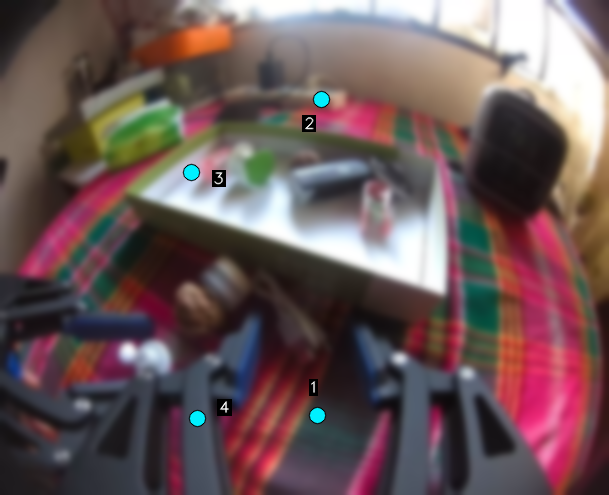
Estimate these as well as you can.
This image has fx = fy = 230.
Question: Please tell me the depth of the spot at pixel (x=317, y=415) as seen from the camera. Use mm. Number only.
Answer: 95

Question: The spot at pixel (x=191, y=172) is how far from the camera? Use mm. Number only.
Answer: 224

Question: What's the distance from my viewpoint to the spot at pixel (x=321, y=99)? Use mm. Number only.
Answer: 346

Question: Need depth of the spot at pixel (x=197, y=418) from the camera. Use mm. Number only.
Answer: 49

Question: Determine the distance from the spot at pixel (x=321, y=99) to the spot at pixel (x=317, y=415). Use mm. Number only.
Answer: 432

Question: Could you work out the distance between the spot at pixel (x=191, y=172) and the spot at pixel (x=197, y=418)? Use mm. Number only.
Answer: 241

